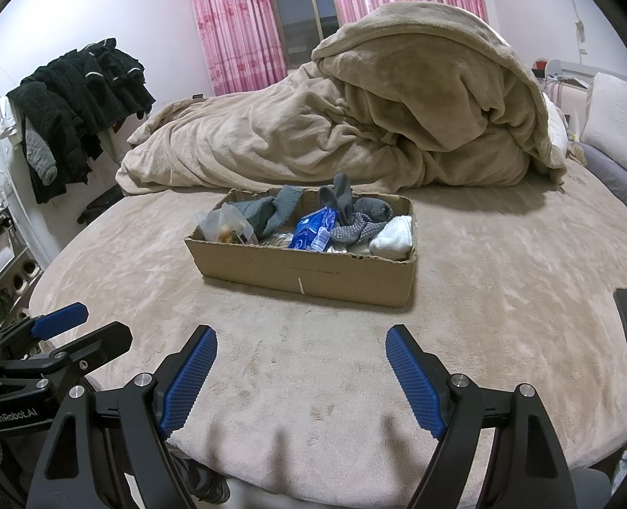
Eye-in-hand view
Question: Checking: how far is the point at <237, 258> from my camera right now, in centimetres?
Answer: 27cm

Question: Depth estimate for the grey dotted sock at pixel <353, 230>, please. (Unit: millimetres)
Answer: 276mm

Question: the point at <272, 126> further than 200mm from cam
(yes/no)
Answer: yes

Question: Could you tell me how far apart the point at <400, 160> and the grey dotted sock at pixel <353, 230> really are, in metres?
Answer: 0.25m

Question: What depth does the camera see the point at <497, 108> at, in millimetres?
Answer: 299mm

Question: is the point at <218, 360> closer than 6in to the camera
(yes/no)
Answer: no

